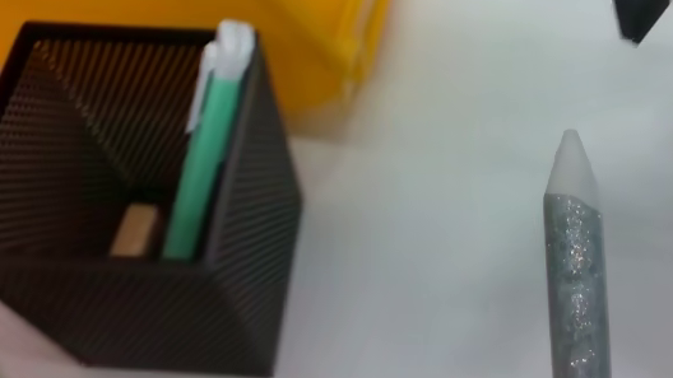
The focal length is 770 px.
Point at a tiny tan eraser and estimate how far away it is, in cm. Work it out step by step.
Location: (137, 228)
Opposite edges: (119, 226), (152, 237)
Span in pixels = sqrt((152 - 119)**2 + (237 - 226)**2) = 35 px
Actual span ~ 1.2 cm
Distance from the camera = focal length * actual span / span in pixels = 770 * 1.2 / 35 = 26.4 cm
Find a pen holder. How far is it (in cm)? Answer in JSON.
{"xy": [94, 97], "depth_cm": 26.1}
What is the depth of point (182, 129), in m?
0.274
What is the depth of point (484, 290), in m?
0.296
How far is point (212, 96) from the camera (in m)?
0.221
